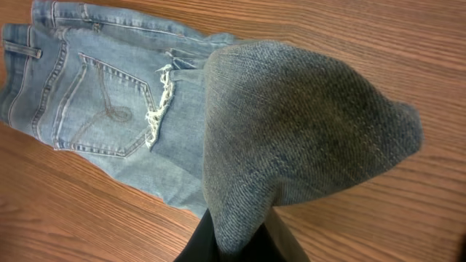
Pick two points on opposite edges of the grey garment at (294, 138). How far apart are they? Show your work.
Physical size ≈ 5.7 cm
Opposite edges: (241, 44), (326, 195)
Size in the image = √((326 − 241)² + (195 − 44)²) = 173 px
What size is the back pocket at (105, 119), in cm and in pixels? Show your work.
Physical size ≈ 12.4 cm
Opposite edges: (94, 153), (121, 71)
Size in the image = √((121 − 94)² + (153 − 71)²) = 86 px
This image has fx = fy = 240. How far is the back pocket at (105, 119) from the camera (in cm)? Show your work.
Distance from the camera = focal length × physical size / size in the image = 240 × 12.4 / 86 = 34.6 cm
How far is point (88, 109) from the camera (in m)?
0.346
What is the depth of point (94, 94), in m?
0.345
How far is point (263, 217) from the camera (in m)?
0.072
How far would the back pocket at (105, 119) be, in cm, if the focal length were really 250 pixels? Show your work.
Distance from the camera = focal length × physical size / size in the image = 250 × 12.4 / 86 = 36.0 cm
